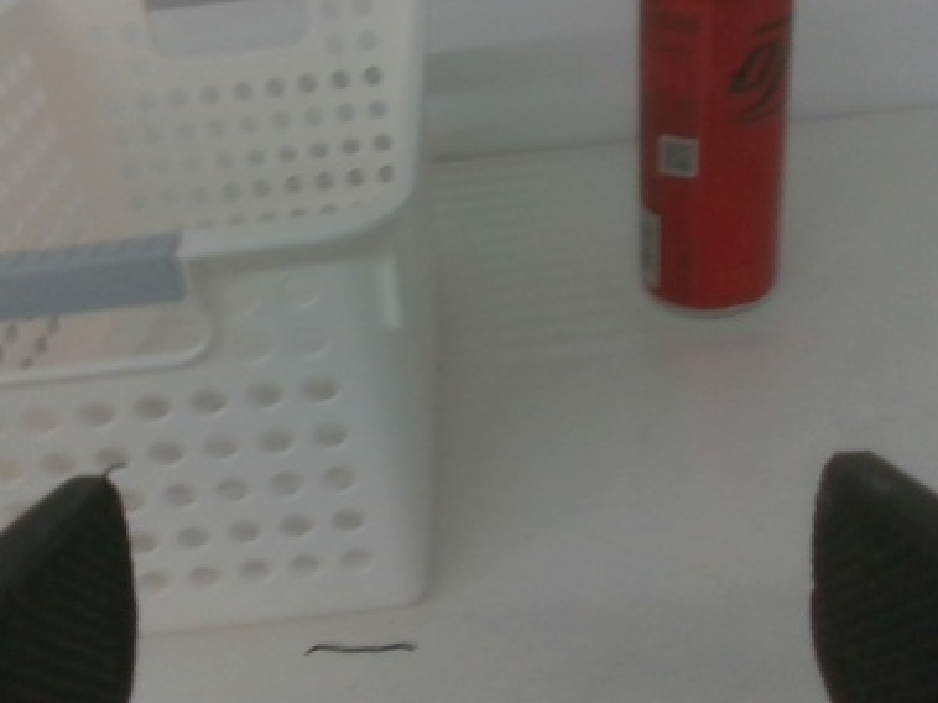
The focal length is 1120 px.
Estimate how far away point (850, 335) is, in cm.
44.7
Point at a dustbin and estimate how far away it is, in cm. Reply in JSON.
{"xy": [266, 382], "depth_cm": 27.2}
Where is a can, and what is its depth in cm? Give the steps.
Position in the image: (716, 115)
Edges: (639, 116), (785, 116)
Span in pixels = 785 - 639 = 146 px
Actual span ~ 5.3 cm
Distance from the camera = focal length * actual span / span in pixels = 1120 * 5.3 / 146 = 40.7 cm
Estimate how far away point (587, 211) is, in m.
0.57
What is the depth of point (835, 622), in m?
0.11
